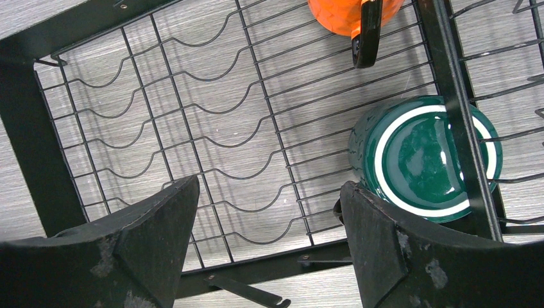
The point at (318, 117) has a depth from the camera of 267 mm.
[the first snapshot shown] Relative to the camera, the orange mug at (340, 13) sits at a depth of 210 mm.
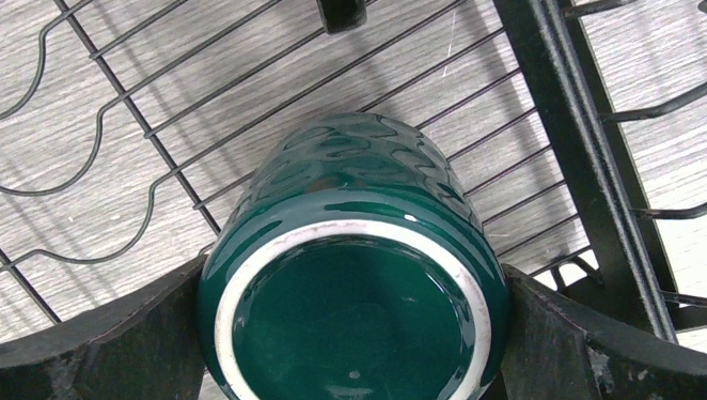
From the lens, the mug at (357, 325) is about 111 mm away.
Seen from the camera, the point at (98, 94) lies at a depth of 210 mm.
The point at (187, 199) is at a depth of 221 mm.
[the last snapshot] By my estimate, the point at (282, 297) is 110 mm from the camera.
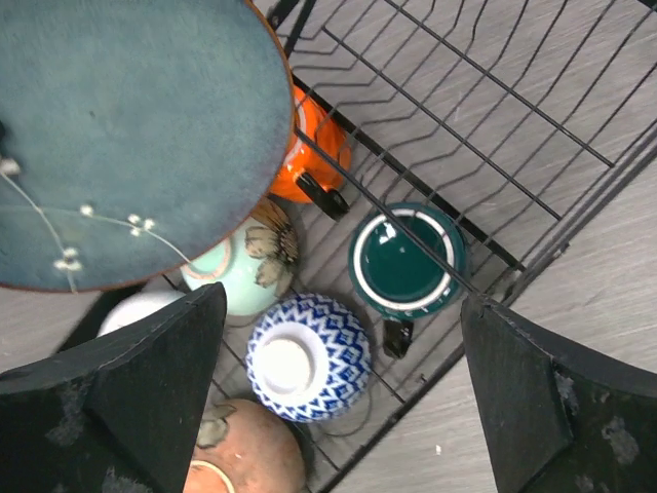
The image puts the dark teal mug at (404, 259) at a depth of 301 mm.
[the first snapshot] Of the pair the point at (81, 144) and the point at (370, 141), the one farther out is the point at (81, 144).
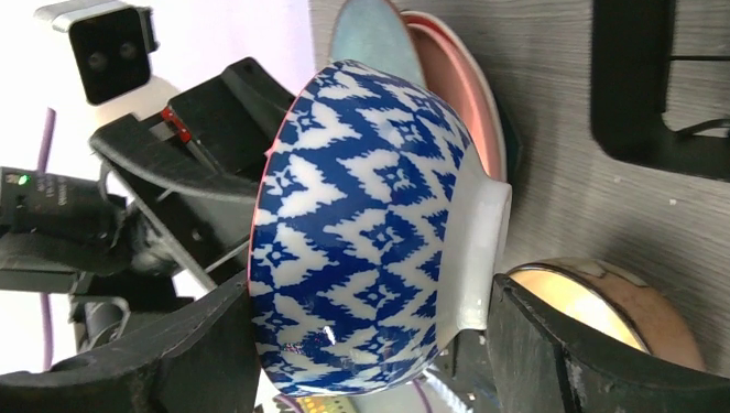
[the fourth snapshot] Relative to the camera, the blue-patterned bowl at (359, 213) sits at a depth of 116 mm.
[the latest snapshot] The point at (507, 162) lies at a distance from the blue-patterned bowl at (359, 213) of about 220 mm.
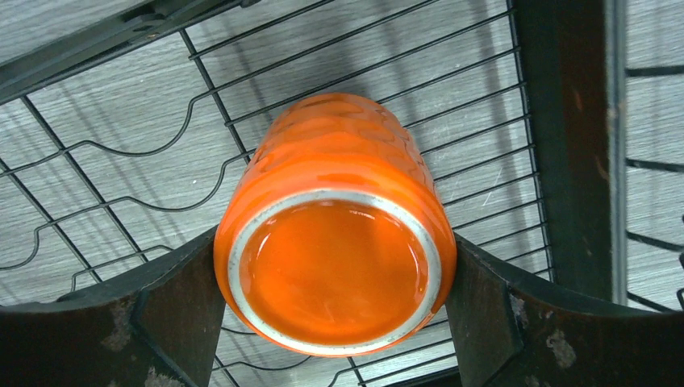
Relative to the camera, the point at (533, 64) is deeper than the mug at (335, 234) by 84 mm.
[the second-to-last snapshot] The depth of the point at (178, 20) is 617 mm.
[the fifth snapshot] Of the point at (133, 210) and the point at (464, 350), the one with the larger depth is the point at (133, 210).
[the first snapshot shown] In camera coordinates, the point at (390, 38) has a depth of 253 mm.
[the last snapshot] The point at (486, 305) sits 95 mm from the camera.
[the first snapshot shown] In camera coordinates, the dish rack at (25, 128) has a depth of 288 mm.
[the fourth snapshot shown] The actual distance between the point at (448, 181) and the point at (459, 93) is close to 189 mm.
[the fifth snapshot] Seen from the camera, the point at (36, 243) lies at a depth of 233 mm.
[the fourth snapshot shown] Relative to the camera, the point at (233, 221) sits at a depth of 223 mm.
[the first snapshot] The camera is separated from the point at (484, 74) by 252 mm.
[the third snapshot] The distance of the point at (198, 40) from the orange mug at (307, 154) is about 126 mm.
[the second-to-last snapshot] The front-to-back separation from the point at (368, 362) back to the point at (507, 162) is 188 mm.
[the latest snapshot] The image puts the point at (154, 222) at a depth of 231 mm.
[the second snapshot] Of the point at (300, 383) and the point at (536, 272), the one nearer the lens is the point at (300, 383).
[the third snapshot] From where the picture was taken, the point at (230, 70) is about 249 mm away.
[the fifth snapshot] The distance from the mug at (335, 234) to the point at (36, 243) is 244 mm.
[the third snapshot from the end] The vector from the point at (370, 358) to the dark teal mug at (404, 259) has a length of 153 mm.
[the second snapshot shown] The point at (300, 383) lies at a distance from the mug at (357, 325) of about 22 mm.
